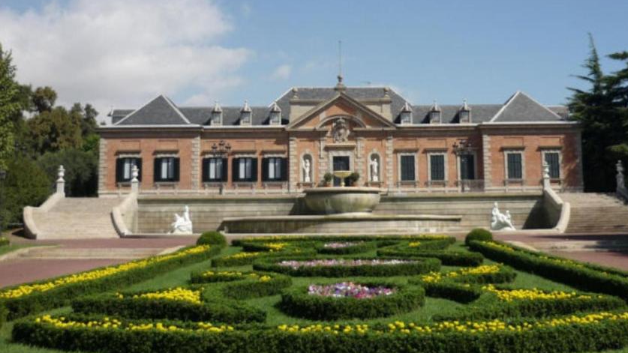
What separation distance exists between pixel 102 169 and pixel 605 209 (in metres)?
35.3

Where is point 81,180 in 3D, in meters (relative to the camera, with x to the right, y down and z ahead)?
(-21.62, 0.36, 52.14)

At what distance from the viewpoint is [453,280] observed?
1012 cm

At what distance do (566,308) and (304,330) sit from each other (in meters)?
4.02

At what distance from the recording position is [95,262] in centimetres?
1717

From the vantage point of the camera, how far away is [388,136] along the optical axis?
4368cm

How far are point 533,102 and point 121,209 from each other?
3249cm

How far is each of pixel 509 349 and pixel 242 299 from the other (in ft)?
16.3

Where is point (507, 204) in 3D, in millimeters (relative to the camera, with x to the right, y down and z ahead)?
(11357, 1670, 31821)

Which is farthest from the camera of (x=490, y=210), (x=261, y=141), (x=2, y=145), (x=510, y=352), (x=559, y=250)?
(x=261, y=141)

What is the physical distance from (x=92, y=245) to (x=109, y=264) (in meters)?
5.71

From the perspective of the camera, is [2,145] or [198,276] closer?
[198,276]

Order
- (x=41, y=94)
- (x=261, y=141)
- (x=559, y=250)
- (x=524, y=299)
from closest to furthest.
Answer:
(x=524, y=299) → (x=559, y=250) → (x=261, y=141) → (x=41, y=94)

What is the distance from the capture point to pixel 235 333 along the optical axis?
6261 mm

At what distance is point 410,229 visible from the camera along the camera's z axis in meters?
24.4

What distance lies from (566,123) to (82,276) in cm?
3937

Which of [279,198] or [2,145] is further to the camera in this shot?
[279,198]

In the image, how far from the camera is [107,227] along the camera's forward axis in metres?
29.7

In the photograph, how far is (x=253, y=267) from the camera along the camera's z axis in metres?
12.8

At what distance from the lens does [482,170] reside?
42.8 meters

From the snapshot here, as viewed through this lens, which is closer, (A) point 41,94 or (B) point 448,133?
(B) point 448,133

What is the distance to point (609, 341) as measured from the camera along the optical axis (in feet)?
20.8

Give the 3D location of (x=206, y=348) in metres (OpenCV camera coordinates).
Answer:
(-1.21, 1.95, 6.25)
